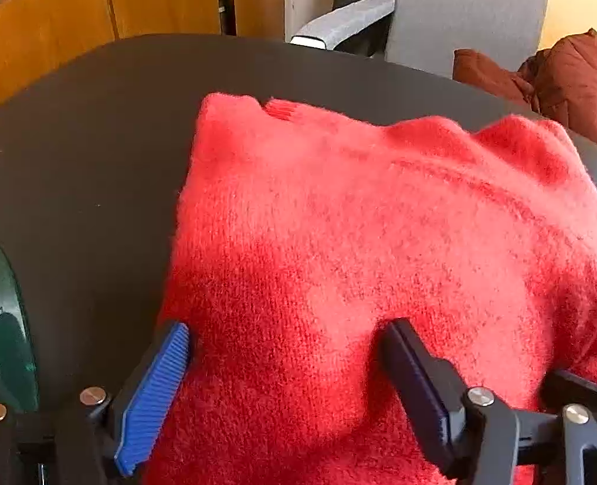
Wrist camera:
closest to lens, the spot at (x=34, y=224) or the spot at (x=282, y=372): spot at (x=282, y=372)
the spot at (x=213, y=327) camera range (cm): 13.3
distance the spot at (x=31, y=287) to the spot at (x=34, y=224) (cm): 6.3
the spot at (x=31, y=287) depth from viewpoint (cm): 19.0
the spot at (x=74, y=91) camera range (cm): 37.7
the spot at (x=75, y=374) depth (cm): 15.7
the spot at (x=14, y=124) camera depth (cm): 33.5
